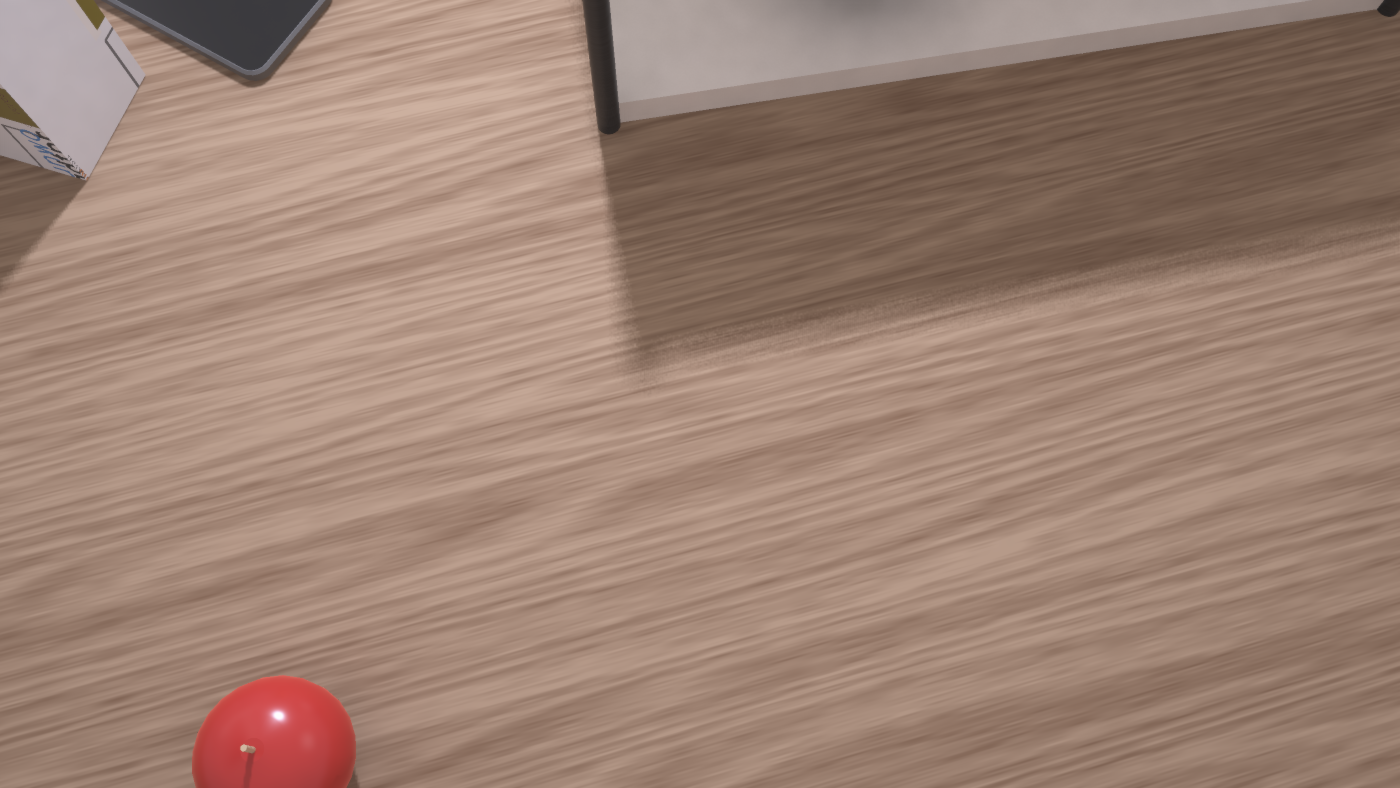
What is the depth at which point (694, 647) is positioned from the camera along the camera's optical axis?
1.818ft

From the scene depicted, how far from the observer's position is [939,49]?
645 mm

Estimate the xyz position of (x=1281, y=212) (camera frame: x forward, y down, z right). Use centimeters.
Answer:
(63.4, -9.3, 29.8)

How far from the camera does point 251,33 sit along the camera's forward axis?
655 millimetres

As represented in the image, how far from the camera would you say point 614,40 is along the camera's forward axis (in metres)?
0.644

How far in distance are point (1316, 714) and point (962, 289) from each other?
25.0 cm

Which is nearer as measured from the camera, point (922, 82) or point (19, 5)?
point (19, 5)

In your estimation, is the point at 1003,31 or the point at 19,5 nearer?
the point at 19,5

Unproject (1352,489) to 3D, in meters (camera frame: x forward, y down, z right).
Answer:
(0.583, 0.045, 0.308)

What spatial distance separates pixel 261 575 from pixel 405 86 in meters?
0.266

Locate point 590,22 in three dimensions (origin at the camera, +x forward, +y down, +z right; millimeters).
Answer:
(559, -168, -50)

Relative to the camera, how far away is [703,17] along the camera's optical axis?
0.650m

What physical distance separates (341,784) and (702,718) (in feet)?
0.503

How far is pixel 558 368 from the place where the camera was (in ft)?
1.968

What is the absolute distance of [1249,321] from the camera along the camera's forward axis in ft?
2.009

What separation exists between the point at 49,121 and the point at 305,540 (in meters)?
0.237

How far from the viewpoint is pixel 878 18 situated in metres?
0.651

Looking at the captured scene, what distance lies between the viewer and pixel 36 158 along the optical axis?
62.4 centimetres

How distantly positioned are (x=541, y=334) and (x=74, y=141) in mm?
252

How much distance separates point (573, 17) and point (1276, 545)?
1.460 feet
